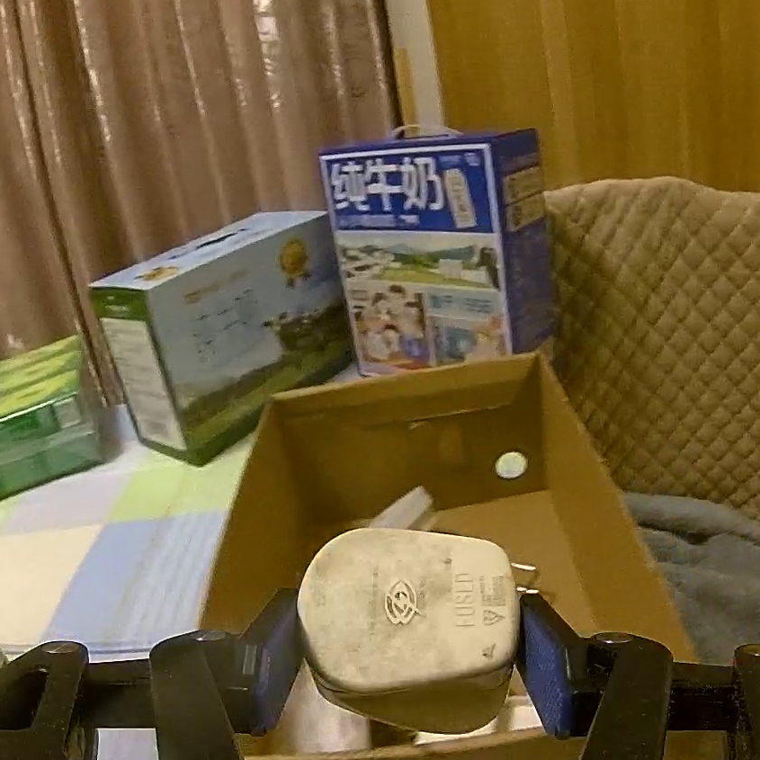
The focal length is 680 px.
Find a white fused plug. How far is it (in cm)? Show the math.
Pixel: (406, 630)
Opposite edges: (300, 624), (518, 637)
Size in pixels = sqrt((518 - 300)**2 + (637 - 624)**2) = 218 px
True size ~ 4.3 cm
Depth = focal length * true size / size in pixels = 680 * 4.3 / 218 = 13.4 cm
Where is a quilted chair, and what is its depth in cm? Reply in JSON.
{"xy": [681, 327], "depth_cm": 78.3}
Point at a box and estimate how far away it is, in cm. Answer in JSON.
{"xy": [577, 445], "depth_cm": 41.5}
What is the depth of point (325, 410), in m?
0.522
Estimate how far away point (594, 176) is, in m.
0.752
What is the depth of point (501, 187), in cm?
59.4
